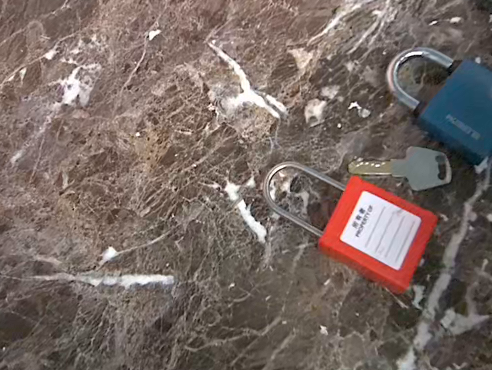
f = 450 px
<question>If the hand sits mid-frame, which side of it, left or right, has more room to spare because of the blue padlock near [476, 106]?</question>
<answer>left</answer>
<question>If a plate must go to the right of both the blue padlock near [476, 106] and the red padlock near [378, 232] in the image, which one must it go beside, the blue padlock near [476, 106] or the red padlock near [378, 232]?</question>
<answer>the blue padlock</answer>
